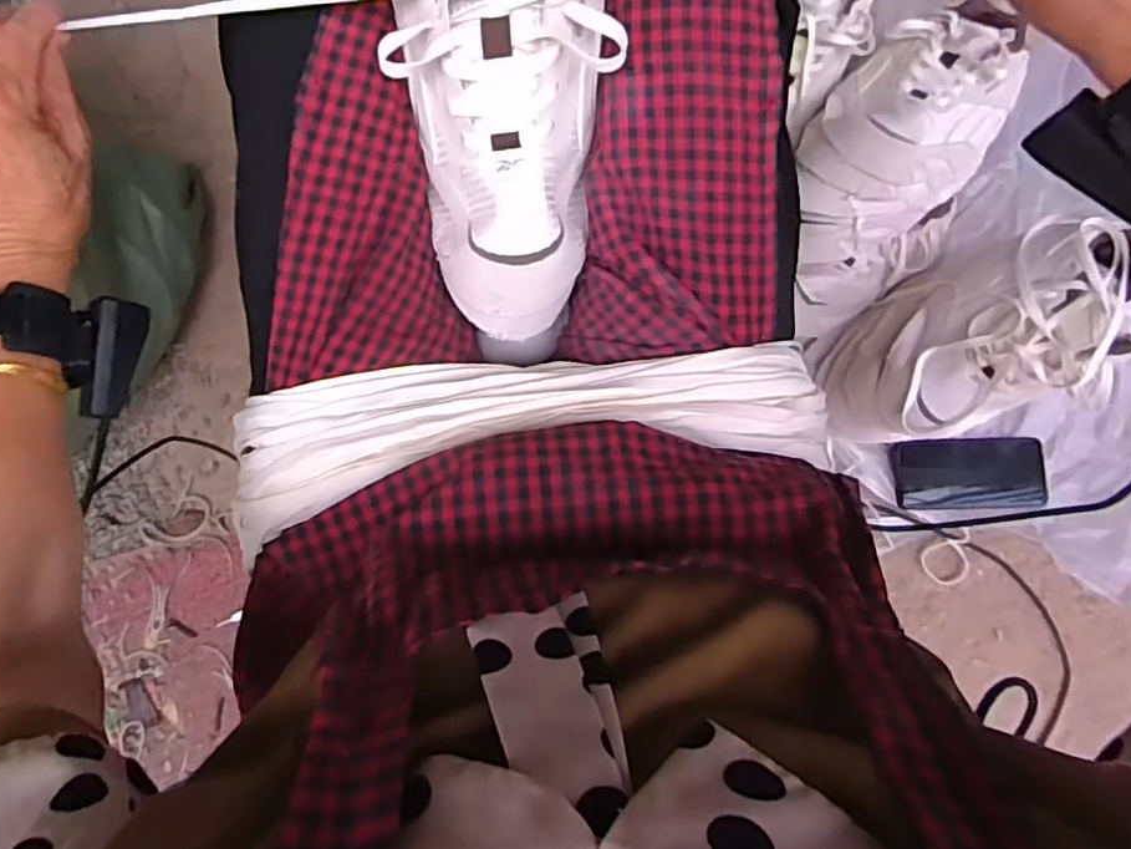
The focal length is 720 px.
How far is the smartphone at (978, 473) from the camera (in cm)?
78.6
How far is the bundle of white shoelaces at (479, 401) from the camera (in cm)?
40.2
